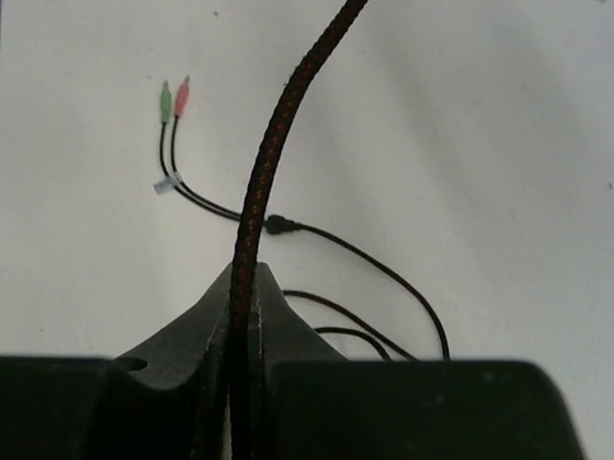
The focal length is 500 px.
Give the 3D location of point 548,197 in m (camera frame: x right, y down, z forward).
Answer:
(0.212, -0.029, 0.453)

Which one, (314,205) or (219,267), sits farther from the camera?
(314,205)

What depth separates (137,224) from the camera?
0.39 m

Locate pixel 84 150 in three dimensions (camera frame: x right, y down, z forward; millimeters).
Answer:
(-188, -67, 406)

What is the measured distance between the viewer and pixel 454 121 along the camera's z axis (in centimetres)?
47.5

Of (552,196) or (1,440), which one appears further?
(552,196)

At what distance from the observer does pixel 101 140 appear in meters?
0.41

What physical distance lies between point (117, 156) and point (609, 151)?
0.45m

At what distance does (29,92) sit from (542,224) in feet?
1.52

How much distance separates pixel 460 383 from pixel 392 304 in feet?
1.18

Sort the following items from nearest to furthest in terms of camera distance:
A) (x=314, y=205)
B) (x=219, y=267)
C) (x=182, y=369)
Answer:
(x=182, y=369) < (x=219, y=267) < (x=314, y=205)

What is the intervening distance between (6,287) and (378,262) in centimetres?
28.1

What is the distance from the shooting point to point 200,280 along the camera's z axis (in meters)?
0.37

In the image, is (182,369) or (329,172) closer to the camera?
(182,369)

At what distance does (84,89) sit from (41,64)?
52 mm

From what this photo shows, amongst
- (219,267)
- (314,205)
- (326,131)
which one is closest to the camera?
(219,267)

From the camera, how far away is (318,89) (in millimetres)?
468

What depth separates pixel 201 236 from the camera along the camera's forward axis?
0.39 meters

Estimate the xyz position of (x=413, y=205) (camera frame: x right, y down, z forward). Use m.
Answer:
(0.090, -0.021, 0.429)

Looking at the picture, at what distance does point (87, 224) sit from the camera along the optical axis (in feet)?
1.24

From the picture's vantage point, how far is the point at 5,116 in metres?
0.41

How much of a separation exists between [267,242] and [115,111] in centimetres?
18.3

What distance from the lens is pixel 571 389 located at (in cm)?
38.2
